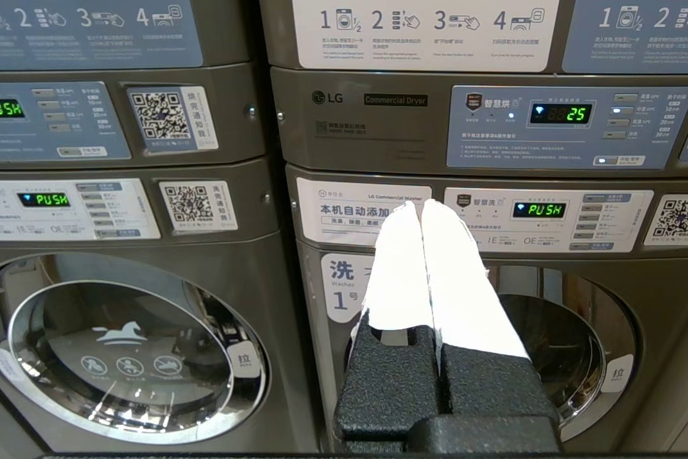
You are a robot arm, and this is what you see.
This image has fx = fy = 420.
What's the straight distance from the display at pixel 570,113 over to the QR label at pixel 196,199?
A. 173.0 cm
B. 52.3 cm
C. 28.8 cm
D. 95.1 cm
B
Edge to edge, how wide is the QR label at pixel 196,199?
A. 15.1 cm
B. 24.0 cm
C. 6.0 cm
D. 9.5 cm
D
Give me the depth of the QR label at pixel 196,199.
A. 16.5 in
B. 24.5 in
B
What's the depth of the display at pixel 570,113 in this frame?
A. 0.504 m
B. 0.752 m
A
